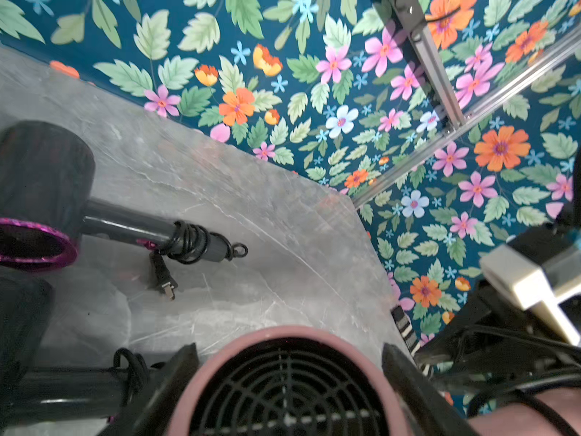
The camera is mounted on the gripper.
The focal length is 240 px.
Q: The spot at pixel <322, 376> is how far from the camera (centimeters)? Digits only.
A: 7.5
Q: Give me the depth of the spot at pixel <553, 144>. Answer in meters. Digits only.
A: 0.613
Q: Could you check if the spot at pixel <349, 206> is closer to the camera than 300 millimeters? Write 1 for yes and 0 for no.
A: 0
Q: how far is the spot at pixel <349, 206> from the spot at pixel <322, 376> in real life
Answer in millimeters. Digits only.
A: 809
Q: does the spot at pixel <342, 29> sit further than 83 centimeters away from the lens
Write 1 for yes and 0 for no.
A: 0
